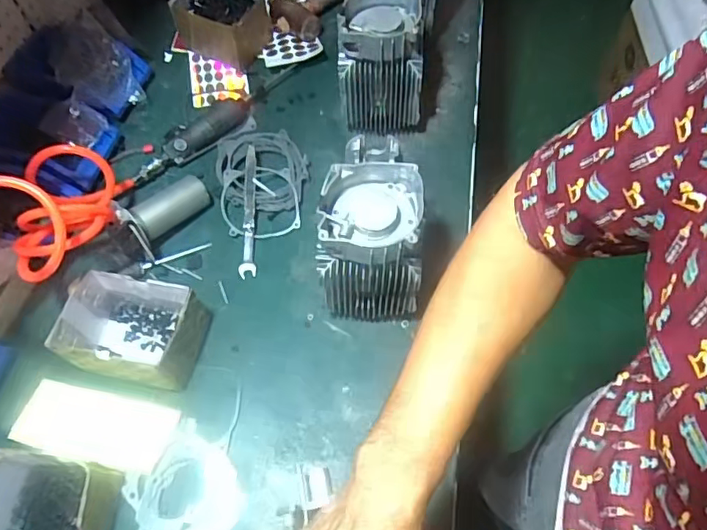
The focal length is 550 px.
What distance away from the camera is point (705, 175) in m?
0.231

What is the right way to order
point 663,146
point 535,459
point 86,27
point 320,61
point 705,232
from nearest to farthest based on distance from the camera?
point 705,232 → point 663,146 → point 535,459 → point 86,27 → point 320,61

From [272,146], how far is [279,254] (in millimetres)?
184

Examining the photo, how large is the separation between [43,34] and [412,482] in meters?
0.879

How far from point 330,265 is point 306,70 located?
490 millimetres

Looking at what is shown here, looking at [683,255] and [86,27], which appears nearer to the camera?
[683,255]

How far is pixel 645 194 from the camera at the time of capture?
28.0 cm

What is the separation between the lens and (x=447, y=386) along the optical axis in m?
0.387

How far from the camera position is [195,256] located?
2.623 feet

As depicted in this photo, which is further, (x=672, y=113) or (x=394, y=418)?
(x=394, y=418)

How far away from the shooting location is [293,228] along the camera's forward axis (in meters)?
0.810

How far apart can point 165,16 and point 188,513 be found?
840mm

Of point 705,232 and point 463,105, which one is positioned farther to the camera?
point 463,105

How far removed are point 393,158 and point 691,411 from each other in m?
0.442

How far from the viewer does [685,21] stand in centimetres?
134.0

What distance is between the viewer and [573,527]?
15.15 inches

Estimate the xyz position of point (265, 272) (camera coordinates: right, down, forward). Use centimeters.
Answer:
(-12.4, 0.9, 79.0)

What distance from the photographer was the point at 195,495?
0.658 m

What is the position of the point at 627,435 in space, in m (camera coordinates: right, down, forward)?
(0.170, 0.105, 0.344)

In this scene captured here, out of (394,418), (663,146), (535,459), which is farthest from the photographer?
(535,459)

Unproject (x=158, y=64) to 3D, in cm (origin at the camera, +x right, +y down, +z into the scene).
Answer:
(-34.4, -35.5, 96.0)

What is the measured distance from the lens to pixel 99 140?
83.0 cm

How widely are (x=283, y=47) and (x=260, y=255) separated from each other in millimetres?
414
